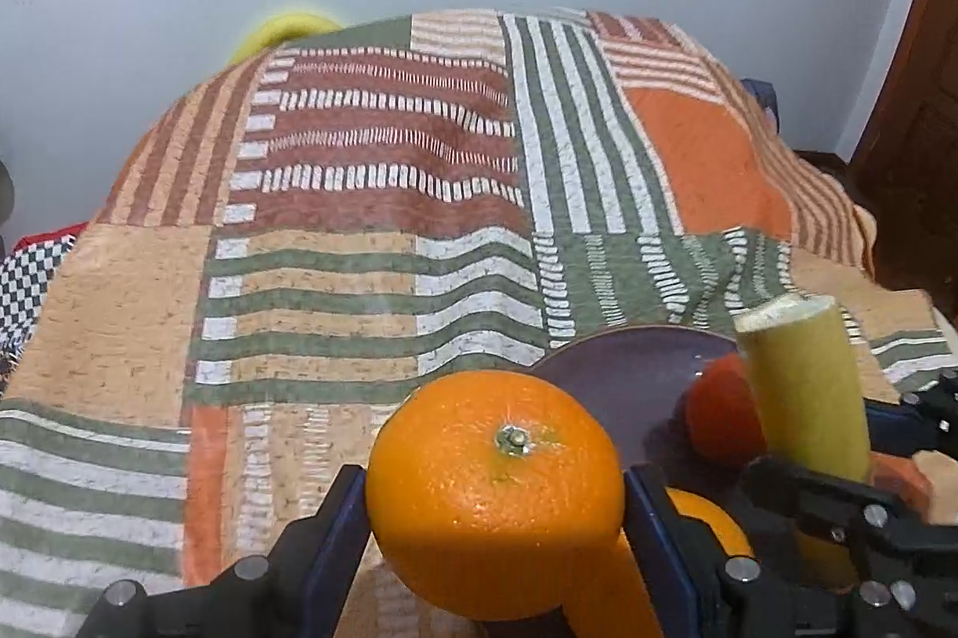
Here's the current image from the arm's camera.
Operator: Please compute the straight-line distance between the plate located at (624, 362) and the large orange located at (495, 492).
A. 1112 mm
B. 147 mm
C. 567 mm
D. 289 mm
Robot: B
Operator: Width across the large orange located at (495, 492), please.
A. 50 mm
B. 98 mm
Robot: A
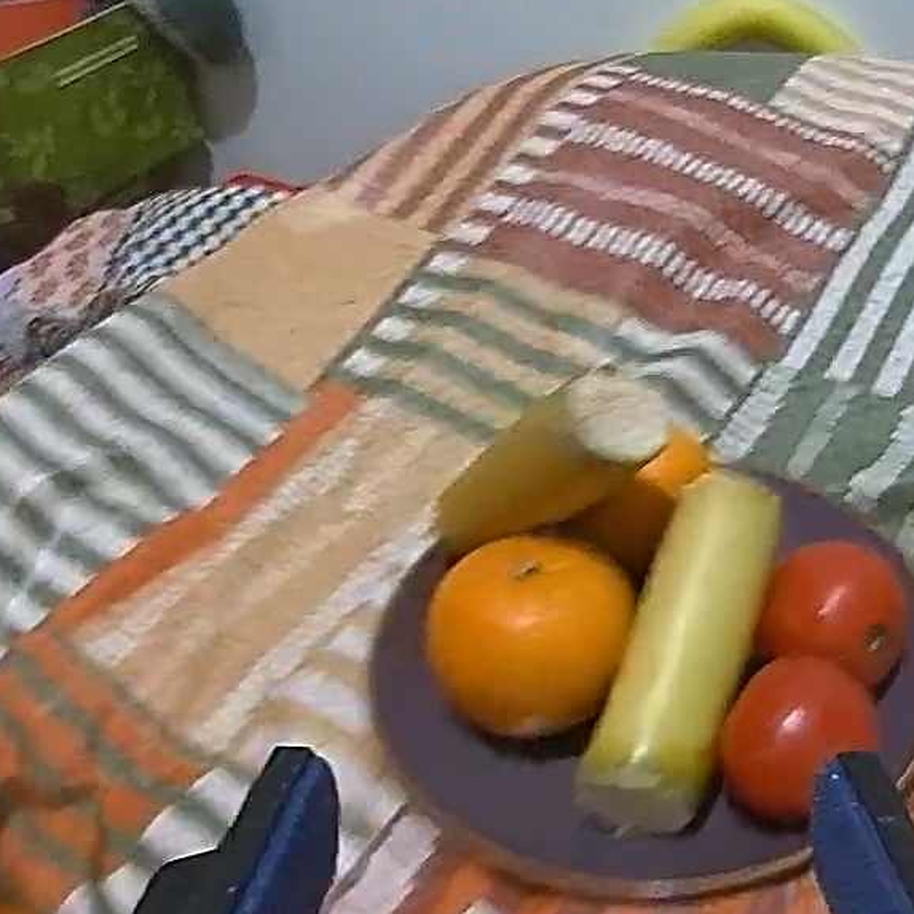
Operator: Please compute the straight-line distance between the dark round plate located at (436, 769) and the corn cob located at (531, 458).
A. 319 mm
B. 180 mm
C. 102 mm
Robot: C
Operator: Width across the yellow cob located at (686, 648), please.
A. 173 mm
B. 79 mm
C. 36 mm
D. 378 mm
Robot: C
